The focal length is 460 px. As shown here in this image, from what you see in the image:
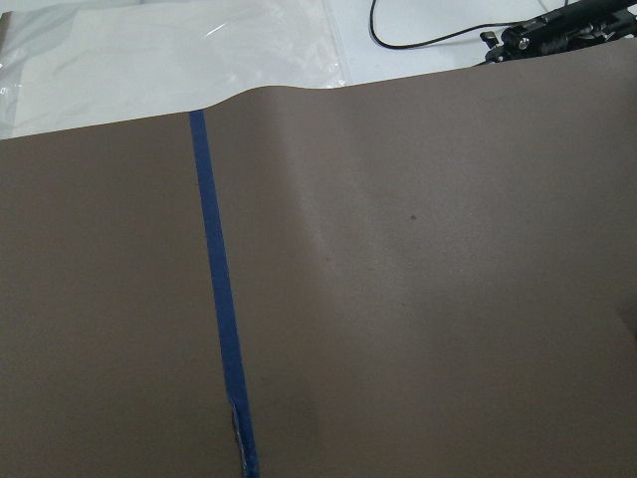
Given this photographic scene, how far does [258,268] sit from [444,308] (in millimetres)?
107

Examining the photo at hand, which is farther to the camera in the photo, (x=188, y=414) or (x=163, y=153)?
(x=163, y=153)

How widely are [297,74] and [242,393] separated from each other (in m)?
0.358

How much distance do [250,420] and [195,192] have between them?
0.141 meters

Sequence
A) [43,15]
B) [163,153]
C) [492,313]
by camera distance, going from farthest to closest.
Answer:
[43,15] → [163,153] → [492,313]

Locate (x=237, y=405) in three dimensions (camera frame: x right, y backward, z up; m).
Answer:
(-0.041, -0.232, -0.082)

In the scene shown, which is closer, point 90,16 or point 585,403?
point 585,403

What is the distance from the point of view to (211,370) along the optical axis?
0.786 feet

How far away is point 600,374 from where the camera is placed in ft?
0.785

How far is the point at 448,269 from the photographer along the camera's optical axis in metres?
0.268

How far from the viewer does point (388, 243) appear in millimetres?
276

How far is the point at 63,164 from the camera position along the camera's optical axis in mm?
300

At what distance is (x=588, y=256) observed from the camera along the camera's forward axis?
0.895 feet

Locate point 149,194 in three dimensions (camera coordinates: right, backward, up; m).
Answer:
(-0.106, -0.290, 0.030)

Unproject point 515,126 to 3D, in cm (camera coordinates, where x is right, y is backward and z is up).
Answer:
(13.6, -32.1, 8.0)

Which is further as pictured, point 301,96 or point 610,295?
point 301,96

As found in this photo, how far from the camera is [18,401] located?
0.231m

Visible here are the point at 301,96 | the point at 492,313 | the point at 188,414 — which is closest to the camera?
the point at 188,414

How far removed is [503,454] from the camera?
0.222 m

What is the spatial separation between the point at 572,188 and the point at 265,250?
200mm

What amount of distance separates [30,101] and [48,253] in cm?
27.2

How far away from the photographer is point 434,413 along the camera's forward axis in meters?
0.231

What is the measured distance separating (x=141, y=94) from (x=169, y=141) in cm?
19.4
